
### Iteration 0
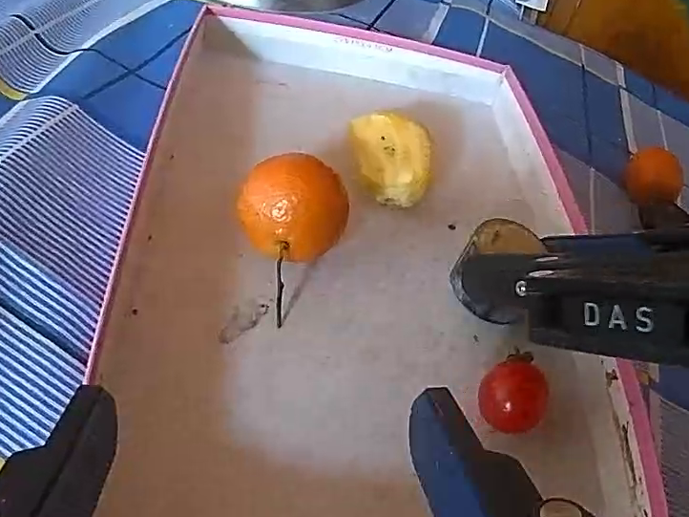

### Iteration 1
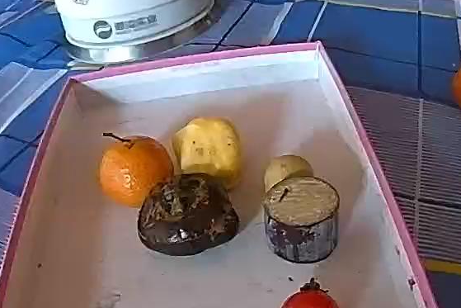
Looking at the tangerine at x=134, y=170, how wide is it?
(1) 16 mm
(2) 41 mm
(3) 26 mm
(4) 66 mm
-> 2
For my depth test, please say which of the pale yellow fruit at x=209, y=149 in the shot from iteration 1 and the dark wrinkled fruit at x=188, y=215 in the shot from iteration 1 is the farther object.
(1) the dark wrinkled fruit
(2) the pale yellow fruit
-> 2
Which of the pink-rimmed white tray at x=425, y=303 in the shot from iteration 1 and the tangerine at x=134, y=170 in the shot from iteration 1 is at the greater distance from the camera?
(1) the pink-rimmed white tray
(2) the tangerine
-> 2
